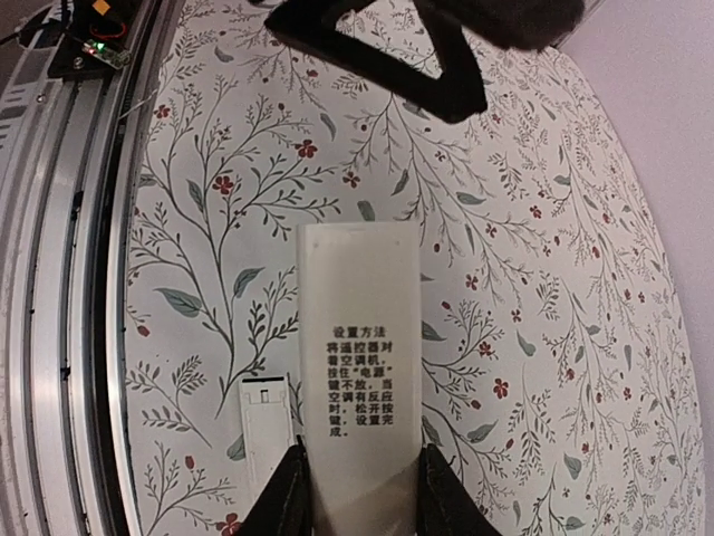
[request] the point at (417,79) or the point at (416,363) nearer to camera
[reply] Between the point at (416,363) and the point at (417,79), the nearer to the camera turns out to be the point at (416,363).
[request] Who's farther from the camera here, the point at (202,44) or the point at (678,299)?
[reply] Of the pair the point at (202,44) and the point at (678,299), the one farther out is the point at (678,299).
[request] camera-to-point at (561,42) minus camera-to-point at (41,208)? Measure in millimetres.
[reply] The camera's distance to the point at (561,42) is greater than its distance to the point at (41,208) by 430 mm.
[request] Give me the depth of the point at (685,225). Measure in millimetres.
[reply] From the lens, the point at (685,225) is about 451 mm away.
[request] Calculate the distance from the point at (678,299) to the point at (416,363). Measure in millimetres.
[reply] Between the point at (678,299) and the point at (416,363), the distance is 625 mm.
